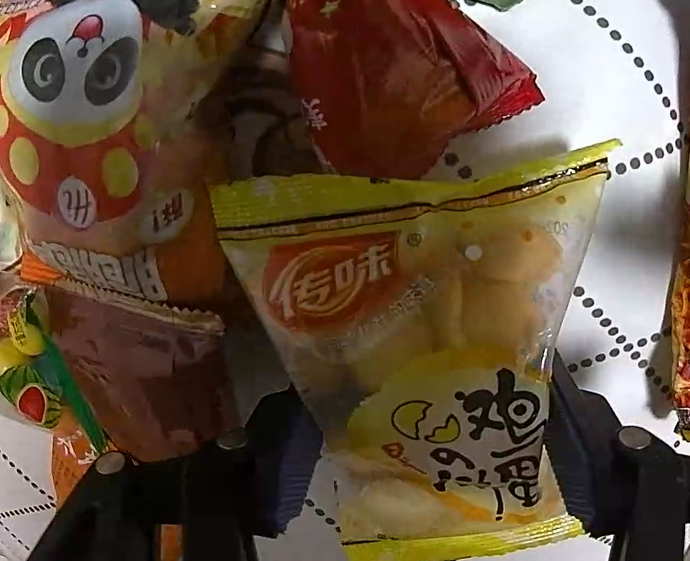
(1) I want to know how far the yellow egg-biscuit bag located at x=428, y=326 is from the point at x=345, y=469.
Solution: 1.7 inches
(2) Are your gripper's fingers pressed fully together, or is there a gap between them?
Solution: Open, with a gap between them.
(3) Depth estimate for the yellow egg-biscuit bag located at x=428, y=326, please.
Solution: 3.2 inches
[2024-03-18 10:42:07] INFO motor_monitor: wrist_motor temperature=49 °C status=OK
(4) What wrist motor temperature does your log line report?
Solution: The log reports a wrist motor temperature of 49 °C.
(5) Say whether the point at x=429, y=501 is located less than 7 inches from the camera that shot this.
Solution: Yes
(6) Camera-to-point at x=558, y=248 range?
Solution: 2.9 inches
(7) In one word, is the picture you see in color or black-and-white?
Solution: Color
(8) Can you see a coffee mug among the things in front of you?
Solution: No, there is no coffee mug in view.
